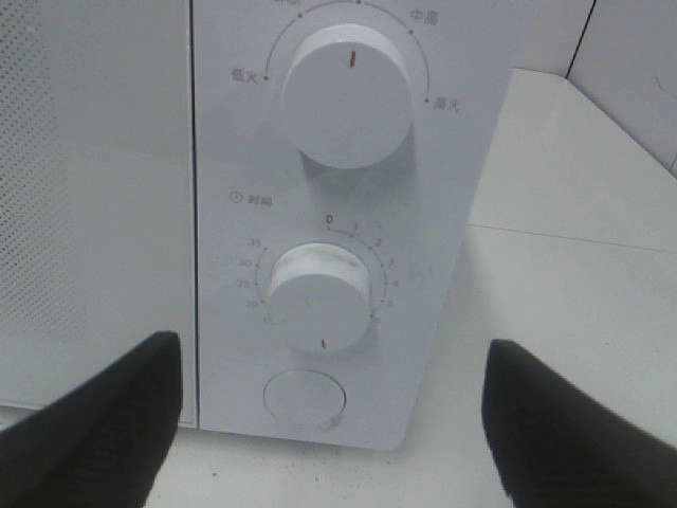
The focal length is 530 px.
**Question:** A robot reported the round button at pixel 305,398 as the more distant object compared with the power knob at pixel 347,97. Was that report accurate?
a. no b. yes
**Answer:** b

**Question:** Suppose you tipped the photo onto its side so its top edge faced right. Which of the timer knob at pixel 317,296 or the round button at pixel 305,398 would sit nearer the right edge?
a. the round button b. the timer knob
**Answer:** b

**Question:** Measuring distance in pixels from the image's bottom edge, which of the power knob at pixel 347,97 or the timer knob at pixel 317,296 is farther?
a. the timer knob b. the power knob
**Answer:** b

